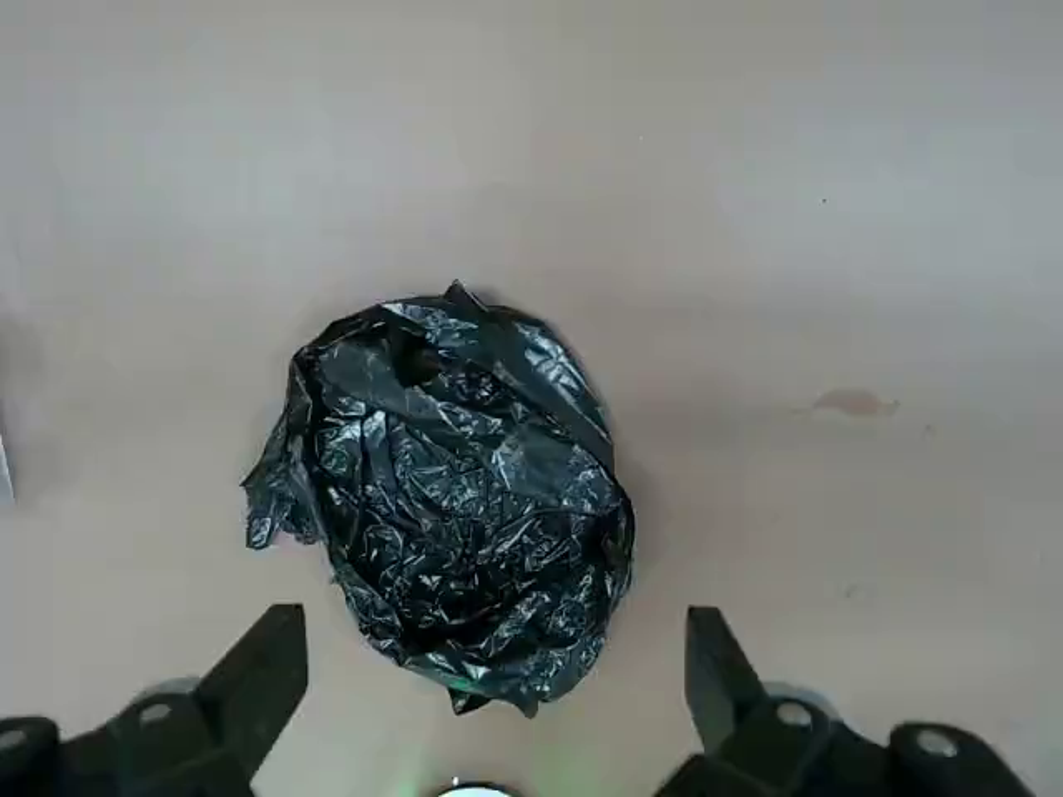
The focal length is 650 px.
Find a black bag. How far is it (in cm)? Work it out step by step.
Pixel: (485, 552)
Edges: (296, 354), (613, 609)
Apparent size = √((613 - 296)² + (609 - 354)²) = 407 px
Physical size ≈ 37.1 cm
Depth = focal length · physical size / apparent size = 650 · 37.1 / 407 = 59.3 cm
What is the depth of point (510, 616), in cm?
60.7
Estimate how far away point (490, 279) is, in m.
0.575
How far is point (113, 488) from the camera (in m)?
0.611
